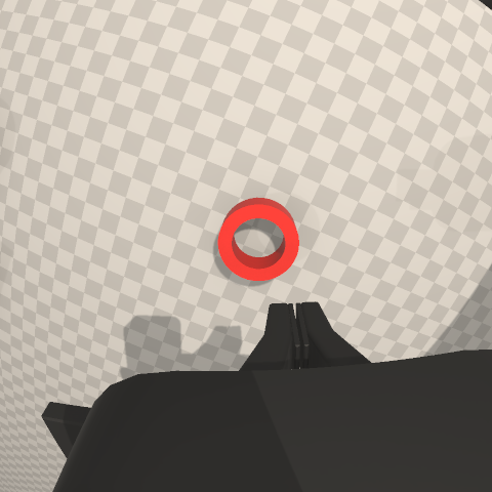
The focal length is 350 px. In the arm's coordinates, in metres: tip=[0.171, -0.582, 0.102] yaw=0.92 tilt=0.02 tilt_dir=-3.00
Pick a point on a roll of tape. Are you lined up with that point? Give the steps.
Roll of tape: at (253, 263)
Spot straight below the gripper: (279, 226)
Error right in the picture ≈ -0.017 m
Error up in the picture ≈ -0.021 m
Picture right, in the arm's axes = (cos(yaw), sin(yaw)) = (cos(0.92), sin(0.92)) = (0.606, 0.796)
Picture up, in the arm's axes = (-sin(yaw), cos(yaw)) = (-0.796, 0.606)
Move = error right × picture right + error up × picture up = -0.017 × (0.606, 0.796) + (-0.021) × (-0.796, 0.606) = (0.006, -0.026) m
Goal = tip + move = (0.171, -0.582) + (0.006, -0.026) = (0.177, -0.608) m
Distance to move = √(0.006² + (-0.026)²) = 0.027 m
Lined up (within 0.02 m)? 0.027 ≥ 0.02, so no
